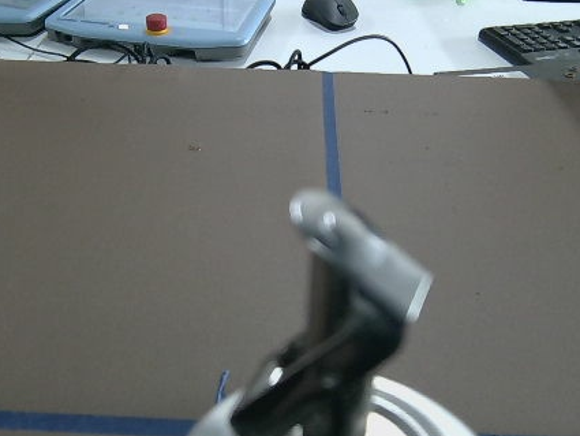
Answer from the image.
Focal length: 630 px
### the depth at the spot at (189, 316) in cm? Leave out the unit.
35.0

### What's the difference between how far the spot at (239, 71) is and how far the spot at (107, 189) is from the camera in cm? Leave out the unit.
16.6

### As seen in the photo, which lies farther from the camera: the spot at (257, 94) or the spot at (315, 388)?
spot at (257, 94)

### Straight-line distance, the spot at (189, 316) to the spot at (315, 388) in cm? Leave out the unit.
20.0

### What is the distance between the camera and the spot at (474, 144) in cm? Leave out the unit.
52.1

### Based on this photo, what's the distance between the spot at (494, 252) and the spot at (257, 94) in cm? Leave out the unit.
26.3

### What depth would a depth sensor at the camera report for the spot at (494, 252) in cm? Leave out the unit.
41.1

